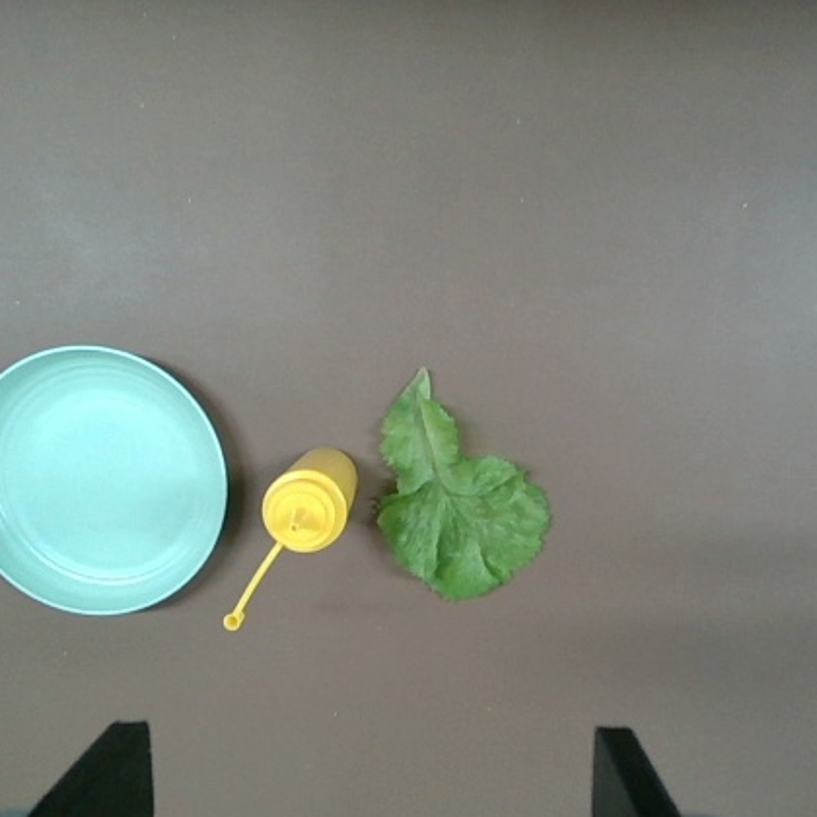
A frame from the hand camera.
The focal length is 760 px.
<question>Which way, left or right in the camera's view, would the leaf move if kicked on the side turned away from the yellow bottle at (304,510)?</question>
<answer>Left</answer>
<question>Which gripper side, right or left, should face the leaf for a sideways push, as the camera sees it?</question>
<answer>Right</answer>
